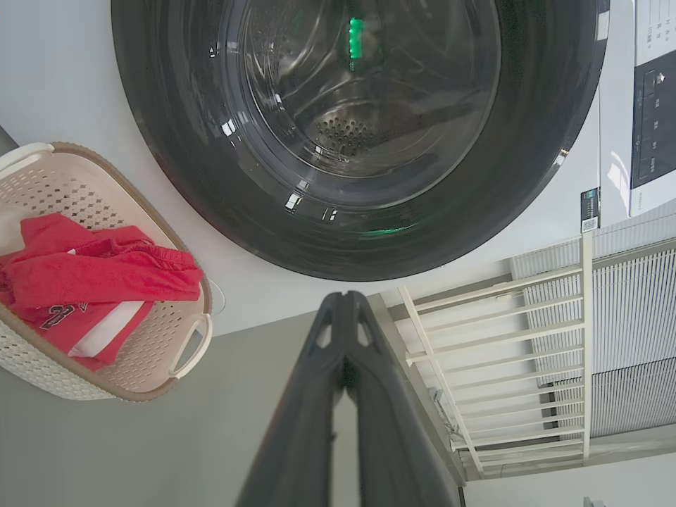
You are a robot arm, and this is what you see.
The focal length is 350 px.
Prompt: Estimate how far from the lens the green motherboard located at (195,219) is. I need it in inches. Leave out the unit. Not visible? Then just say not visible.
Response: not visible

Prompt: Depth reading at the door located at (541,141)? I need it in inches. Leave out the unit. Not visible? Then just say not visible.
Response: 14.2

Prompt: Camera-to-white metal rack range? I need it in inches. Leave out the unit. Not visible? Then just say not visible.
Response: 63.8

